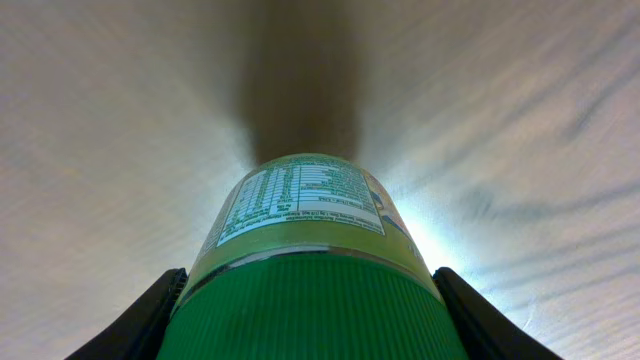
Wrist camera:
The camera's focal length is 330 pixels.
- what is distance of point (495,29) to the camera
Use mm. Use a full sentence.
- The distance from the camera to point (495,29) is 134 mm.
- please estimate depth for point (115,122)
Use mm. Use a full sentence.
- Point (115,122) has a depth from the camera of 150 mm.
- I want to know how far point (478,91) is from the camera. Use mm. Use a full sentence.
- The range from the camera to point (478,91) is 143 mm.
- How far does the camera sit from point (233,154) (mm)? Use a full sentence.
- Measured from the camera, point (233,154) is 155 mm away.
